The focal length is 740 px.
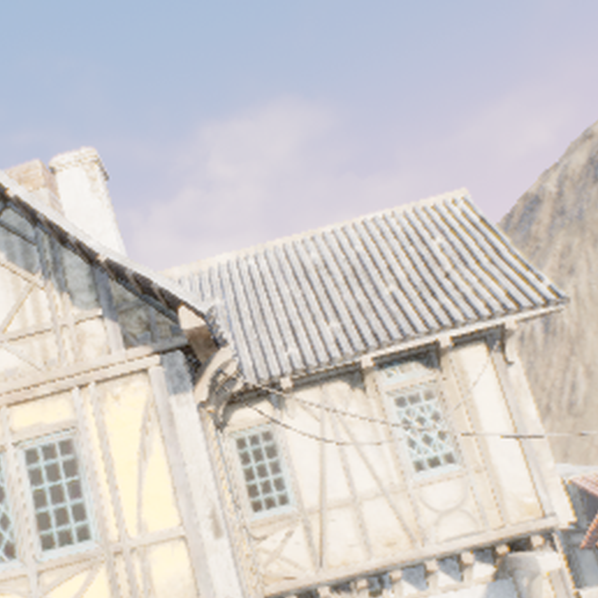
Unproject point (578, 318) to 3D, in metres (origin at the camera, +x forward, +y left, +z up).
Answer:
(70.02, -24.44, -2.28)

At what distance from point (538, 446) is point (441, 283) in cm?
288

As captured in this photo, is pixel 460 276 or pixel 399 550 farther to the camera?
pixel 460 276

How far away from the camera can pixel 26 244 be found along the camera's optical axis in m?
8.61

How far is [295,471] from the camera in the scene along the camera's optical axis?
35.5 feet

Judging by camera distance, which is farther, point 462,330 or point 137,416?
point 462,330

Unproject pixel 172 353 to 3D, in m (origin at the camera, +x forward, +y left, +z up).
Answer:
(8.24, 1.45, -0.64)

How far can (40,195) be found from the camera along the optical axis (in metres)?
9.44

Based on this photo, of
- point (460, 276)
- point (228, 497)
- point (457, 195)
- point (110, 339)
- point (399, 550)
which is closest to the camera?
point (110, 339)

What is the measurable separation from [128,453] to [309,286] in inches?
224

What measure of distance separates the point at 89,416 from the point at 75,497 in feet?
2.99

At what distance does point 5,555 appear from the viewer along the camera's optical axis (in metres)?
7.50

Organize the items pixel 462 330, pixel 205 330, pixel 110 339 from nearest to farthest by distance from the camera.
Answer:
pixel 205 330 < pixel 110 339 < pixel 462 330

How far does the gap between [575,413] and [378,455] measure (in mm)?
53789

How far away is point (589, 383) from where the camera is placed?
6212 cm

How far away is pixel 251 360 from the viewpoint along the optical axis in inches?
446

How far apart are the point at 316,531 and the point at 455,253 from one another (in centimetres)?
523

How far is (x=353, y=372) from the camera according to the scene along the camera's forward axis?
37.2 ft

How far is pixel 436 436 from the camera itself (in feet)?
36.2

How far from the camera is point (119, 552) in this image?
24.7 feet

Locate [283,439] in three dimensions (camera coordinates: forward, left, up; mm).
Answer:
(10955, 263, -2135)

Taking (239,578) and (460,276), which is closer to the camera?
(239,578)

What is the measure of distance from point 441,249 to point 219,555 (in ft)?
23.8
